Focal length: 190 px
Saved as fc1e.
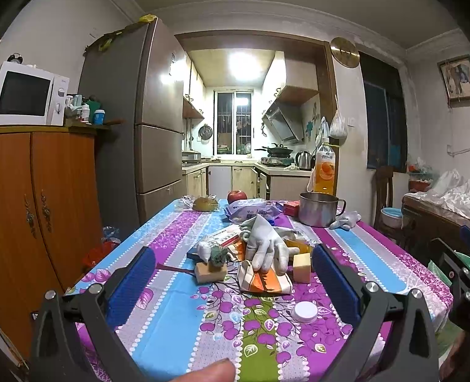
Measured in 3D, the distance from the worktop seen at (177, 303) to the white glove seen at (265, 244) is 7 inches.
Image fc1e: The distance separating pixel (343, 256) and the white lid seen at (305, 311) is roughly 9 inches.
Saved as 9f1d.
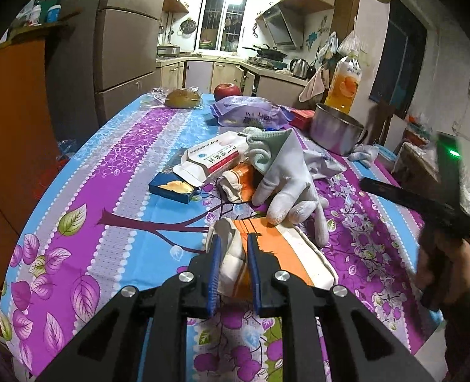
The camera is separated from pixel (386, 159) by 45 inches.
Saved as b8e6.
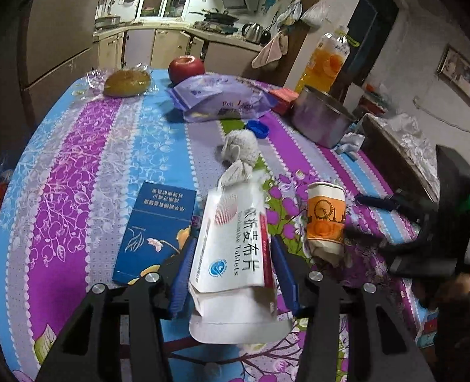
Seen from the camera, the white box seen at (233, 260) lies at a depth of 4 inches.
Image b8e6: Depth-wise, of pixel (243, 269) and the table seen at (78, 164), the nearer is pixel (243, 269).
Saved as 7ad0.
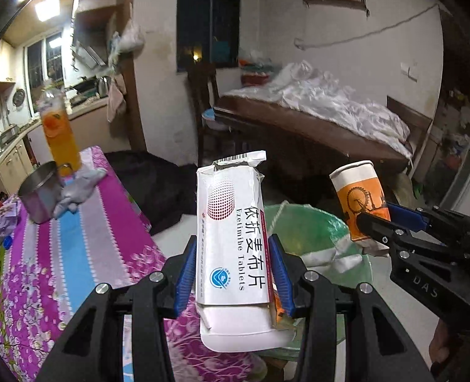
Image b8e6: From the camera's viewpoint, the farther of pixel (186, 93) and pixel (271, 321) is pixel (186, 93).
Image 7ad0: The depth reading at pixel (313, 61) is 52 inches.
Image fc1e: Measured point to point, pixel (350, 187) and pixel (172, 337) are 70 inches apart.
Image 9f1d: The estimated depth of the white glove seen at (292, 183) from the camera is 7 inches.
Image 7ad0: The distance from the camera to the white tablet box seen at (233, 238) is 4 inches.
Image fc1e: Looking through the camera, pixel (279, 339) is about 7 inches away.
